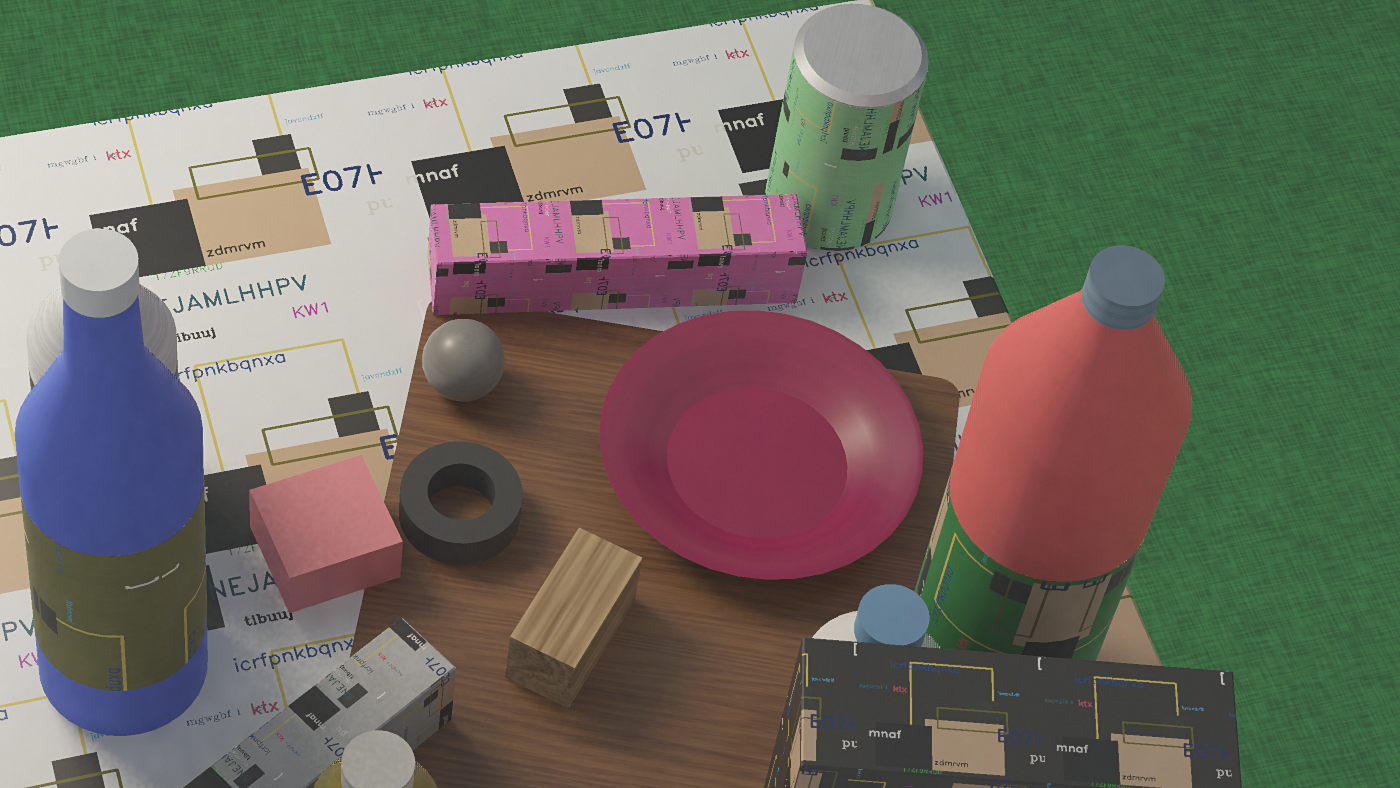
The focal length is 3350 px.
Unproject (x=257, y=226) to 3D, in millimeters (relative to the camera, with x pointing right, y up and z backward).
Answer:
(-221, 84, -1673)

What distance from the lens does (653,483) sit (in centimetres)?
159.8

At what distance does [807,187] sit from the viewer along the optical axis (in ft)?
5.459

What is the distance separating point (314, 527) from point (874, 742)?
35.6 cm

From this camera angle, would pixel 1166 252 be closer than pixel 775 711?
No

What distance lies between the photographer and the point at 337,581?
1.542 metres

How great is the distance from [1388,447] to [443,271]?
1.299 meters

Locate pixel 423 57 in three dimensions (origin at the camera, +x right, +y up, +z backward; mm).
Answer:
(-236, 287, -2853)

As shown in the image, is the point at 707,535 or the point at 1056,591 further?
the point at 707,535

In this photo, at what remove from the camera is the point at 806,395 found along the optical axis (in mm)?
1642

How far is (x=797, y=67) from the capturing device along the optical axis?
1.617 meters

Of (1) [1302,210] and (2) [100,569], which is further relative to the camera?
(1) [1302,210]

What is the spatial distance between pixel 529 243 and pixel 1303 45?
4.904 ft

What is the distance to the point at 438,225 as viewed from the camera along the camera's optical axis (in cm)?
163.2

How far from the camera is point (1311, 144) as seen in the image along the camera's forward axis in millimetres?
2905

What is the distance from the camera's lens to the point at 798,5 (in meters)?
2.934
